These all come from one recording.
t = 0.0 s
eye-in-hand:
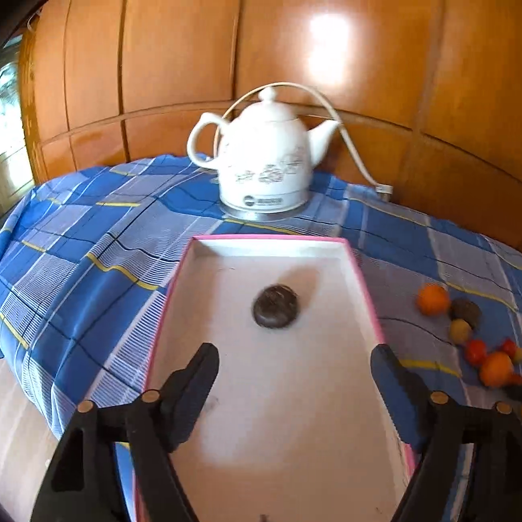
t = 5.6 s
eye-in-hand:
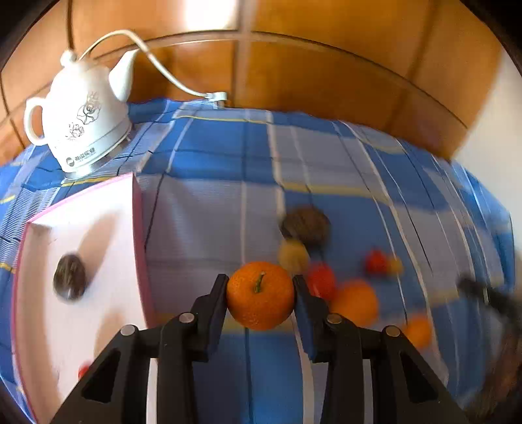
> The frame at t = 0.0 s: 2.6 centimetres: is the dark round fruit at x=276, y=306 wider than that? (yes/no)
Yes
